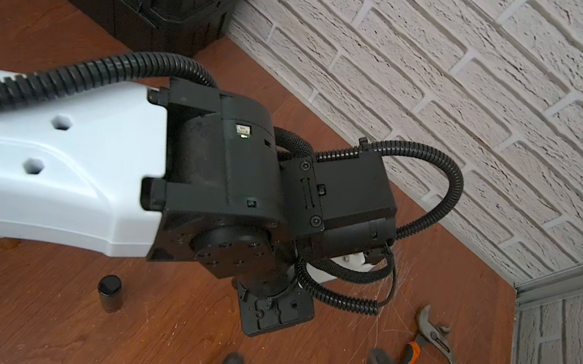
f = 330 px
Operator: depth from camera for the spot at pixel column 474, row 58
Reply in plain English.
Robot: By my estimate, the spot at pixel column 474, row 58 is 19.4 inches from the camera.
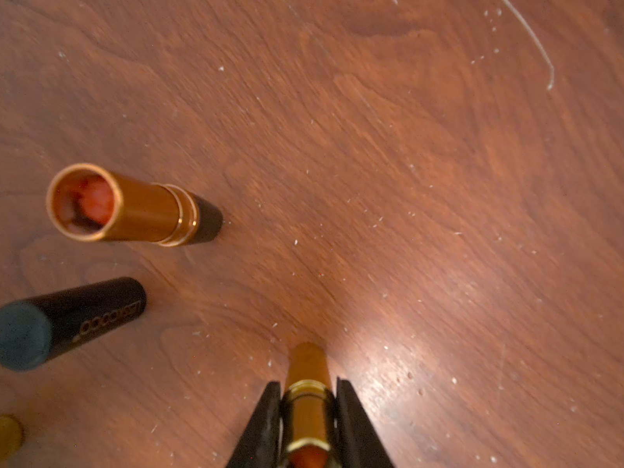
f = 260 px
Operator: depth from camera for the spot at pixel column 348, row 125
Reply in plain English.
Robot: By my estimate, the spot at pixel column 348, row 125 is 5.0 inches from the camera.
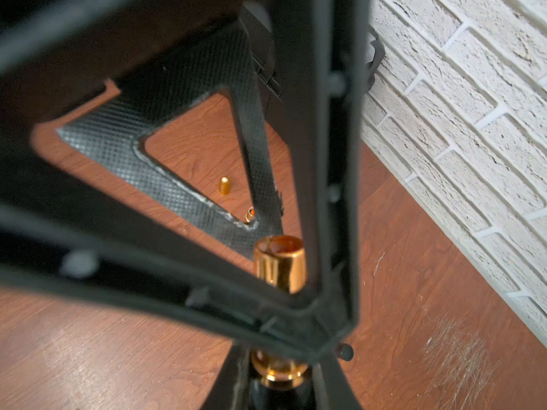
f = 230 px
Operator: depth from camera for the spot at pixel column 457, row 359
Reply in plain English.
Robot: By my estimate, the spot at pixel column 457, row 359 is 15.5 inches from the camera.
